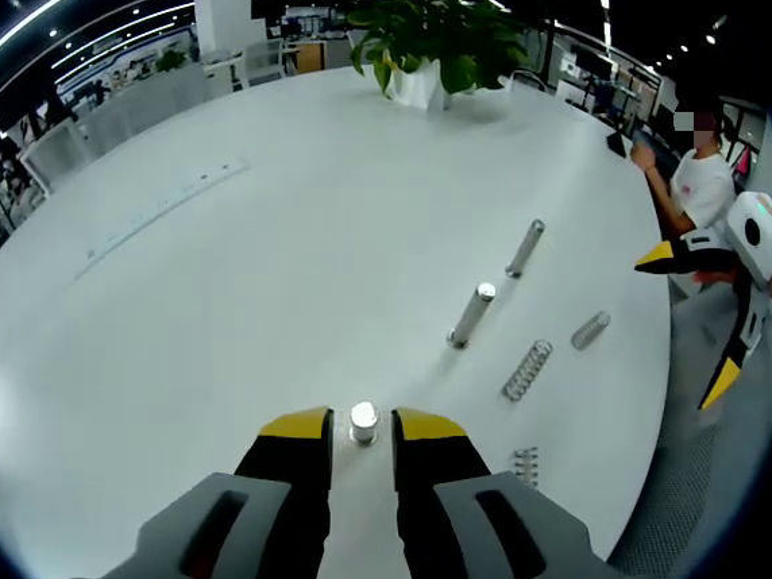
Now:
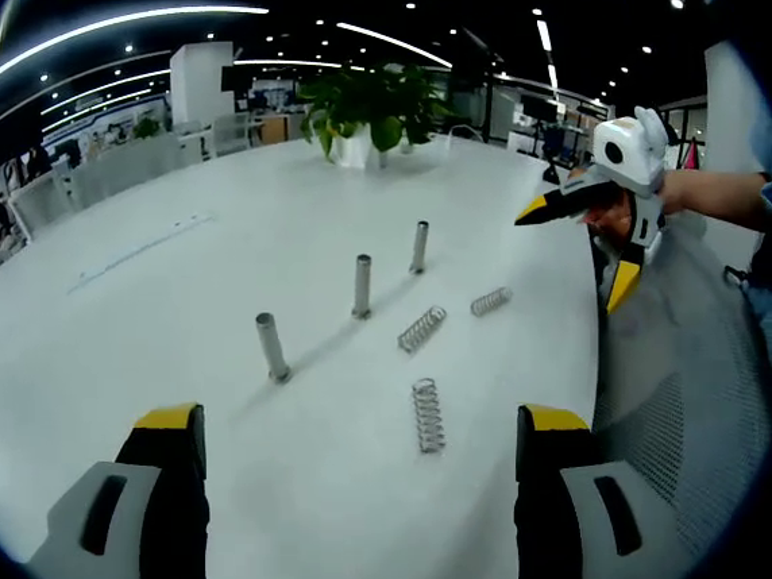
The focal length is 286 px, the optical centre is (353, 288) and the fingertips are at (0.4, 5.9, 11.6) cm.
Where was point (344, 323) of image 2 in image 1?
[440, 354]
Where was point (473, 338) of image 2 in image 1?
[574, 378]
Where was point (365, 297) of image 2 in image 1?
[467, 328]
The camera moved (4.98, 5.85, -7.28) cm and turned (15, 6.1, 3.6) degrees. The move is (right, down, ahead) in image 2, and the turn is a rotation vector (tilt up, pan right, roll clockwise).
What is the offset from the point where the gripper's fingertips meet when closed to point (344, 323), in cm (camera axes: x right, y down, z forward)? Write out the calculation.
In image 1: (440, 354)
Lens distortion: small
With the camera's turn undone = (440, 354) rotated by (-15, -6.1, -3.6) degrees = (421, 431)
Disparity in y = 431 - 323 = 108 px
Pixels from centre = 431 - 288 = 143 px
Depth = (focal length * move down - pixels from centre * move ahead) / disparity = (286 * 5.85 - 143 * (-7.28)) / 108 = (1673.1 - (-1041.04)) / 108 = 2714.14 / 108 = 25.1 cm
Right of the camera = (x - centre x) * depth / focal length = (344 - 353) * 25.1 / 286 = -0.8 cm
Down from the camera = (y - centre y) * depth / focal length = (323 - 288) * 25.1 / 286 = 3.1 cm
Offset = (right, down, depth) - fingertips = (-0.8, 3.1, 25.1) - (0.4, 5.9, 11.6) = (-1.2, -2.8, 13.5) cm
Between the fingers? no
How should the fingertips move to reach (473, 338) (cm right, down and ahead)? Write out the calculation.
In image 1: (574, 378)
Lens distortion: too large to triangulate
Estimated depth ≈ 23.1 cm
Right of the camera ≈ 10.4 cm
Down from the camera ≈ 4.3 cm
Offset = (right, down, depth) - fingertips = (10.4, 4.3, 23.1) - (0.4, 5.9, 11.6) = (10.0, -1.6, 11.5) cm
Between the fingers? no
